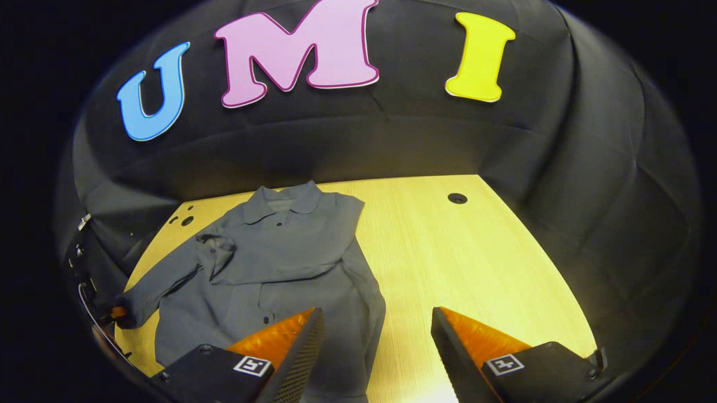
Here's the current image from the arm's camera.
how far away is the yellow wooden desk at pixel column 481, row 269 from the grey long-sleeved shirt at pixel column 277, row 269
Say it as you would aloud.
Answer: Thirty-nine centimetres.
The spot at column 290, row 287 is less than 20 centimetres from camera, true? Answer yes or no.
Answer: No.
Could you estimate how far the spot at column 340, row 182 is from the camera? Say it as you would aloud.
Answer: Sixty-seven centimetres.
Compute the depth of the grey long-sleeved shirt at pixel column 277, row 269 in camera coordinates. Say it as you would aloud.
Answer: Thirty-eight centimetres.
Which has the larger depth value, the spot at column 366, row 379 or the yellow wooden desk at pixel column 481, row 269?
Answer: The yellow wooden desk at pixel column 481, row 269.
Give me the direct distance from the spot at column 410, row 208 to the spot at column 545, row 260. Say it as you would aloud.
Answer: Thirty-six centimetres.
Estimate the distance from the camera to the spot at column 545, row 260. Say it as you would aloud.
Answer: Thirty-two centimetres.
